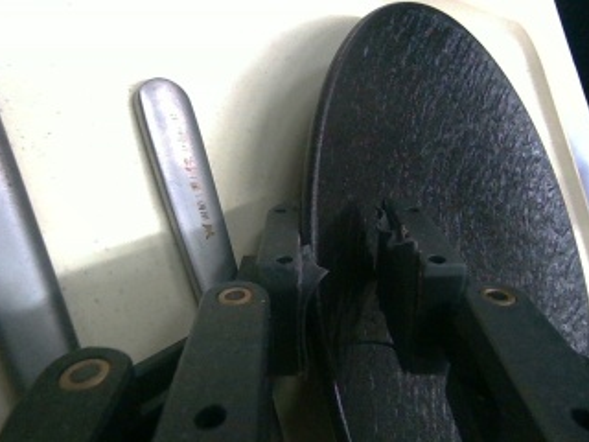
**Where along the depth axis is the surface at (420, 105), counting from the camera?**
approx. 0.144 meters

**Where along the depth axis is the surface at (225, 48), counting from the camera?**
approx. 0.109 meters

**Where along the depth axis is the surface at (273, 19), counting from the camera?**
approx. 0.124 meters

